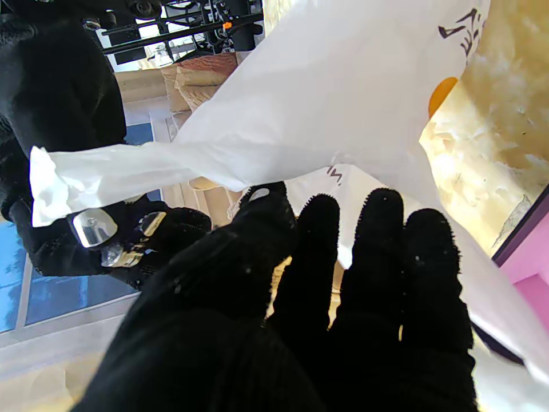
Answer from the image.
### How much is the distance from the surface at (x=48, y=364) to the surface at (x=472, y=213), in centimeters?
Looks like 54.1 centimeters.

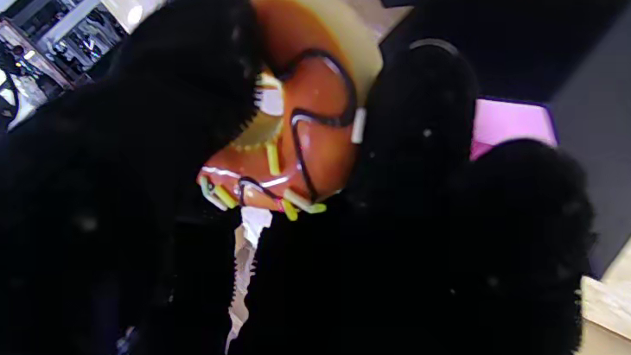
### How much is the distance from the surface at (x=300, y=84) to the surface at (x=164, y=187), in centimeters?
Looks like 5.3 centimeters.

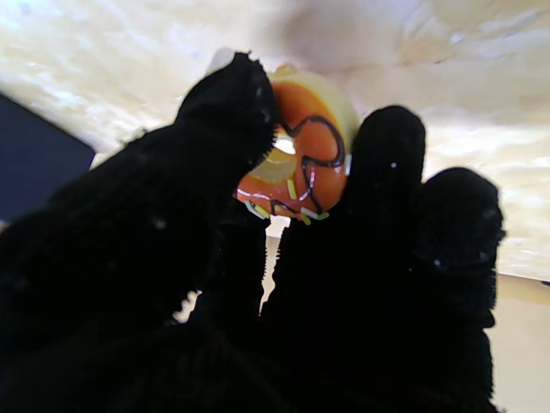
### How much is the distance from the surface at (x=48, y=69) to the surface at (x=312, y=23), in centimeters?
Looks like 14.4 centimeters.

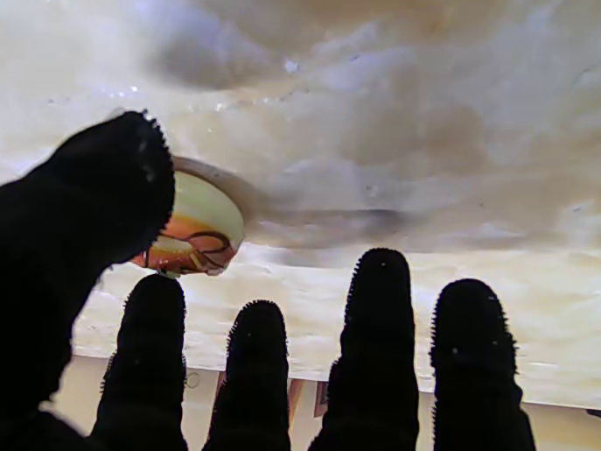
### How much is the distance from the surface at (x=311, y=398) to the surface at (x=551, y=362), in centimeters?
Looks like 19.8 centimeters.

